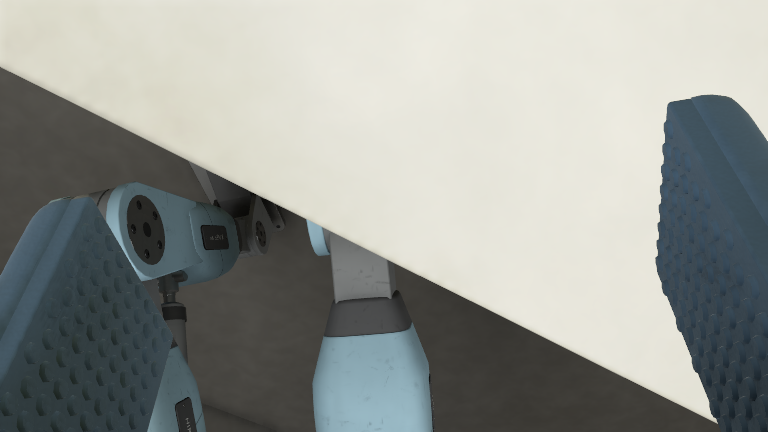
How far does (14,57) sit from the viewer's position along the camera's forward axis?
0.358 meters

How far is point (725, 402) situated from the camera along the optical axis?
0.104 meters

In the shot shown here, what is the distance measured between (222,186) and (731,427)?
54.07 inches

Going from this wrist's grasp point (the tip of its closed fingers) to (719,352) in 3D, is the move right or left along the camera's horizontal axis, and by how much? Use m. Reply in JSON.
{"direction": "right", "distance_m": 0.047}

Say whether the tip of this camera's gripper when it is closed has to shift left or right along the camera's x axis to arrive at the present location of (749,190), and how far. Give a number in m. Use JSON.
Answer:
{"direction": "right", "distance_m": 0.046}

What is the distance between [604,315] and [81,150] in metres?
1.214

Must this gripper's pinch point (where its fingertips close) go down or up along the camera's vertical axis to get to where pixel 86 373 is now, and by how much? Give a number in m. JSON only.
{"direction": "down", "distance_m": 0.022}

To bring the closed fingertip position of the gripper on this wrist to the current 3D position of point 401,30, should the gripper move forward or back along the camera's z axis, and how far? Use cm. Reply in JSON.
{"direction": "forward", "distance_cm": 21.6}

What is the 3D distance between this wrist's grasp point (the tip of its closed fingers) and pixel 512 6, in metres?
0.238

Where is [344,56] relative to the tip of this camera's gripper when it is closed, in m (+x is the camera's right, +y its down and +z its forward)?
(-0.020, -0.081, 0.225)

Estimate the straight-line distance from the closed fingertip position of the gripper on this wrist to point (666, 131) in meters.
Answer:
0.049

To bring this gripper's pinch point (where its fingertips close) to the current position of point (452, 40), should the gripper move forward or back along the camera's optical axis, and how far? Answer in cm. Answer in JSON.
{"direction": "forward", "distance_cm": 21.9}

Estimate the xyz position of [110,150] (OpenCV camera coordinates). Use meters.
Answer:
(-0.531, -0.127, 1.425)

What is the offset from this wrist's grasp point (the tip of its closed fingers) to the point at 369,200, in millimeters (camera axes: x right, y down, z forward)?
(-9, -12, 282)

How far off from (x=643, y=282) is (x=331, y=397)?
47.4cm

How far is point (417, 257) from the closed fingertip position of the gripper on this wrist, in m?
0.311

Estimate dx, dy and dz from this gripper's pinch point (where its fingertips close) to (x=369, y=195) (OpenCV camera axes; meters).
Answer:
(-0.009, -0.015, 0.280)

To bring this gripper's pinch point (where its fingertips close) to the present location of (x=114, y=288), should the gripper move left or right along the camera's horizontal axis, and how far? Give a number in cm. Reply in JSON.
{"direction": "left", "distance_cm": 4.8}

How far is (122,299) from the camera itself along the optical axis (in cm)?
13.0

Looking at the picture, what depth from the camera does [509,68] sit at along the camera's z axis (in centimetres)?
36.0
